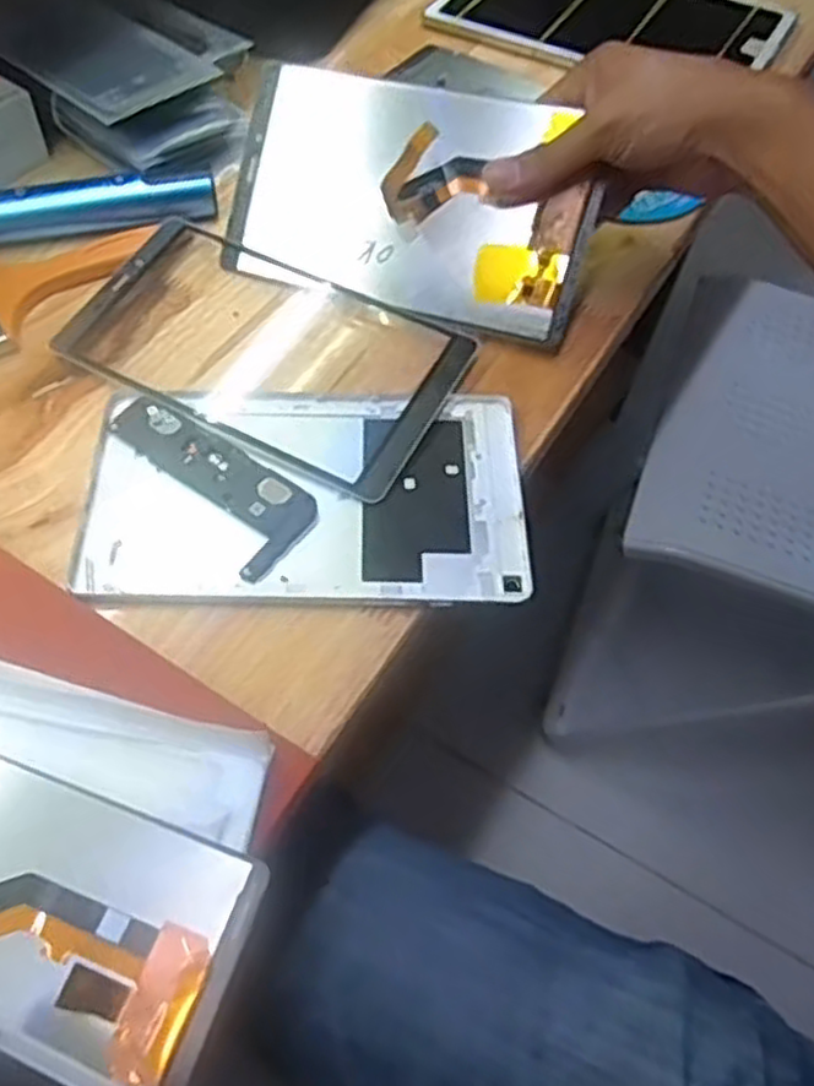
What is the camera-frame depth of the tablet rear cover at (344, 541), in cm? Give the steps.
Edges: (86, 499), (524, 502)
Physical span across the view ≈ 21.6 cm
Span in the image = √((524 − 86)² + (502 − 499)²) = 438 px
Focal length ≈ 860 px
Distance from the camera = focal length × physical span / span in the image = 860 × 21.6 / 438 = 42.4 cm
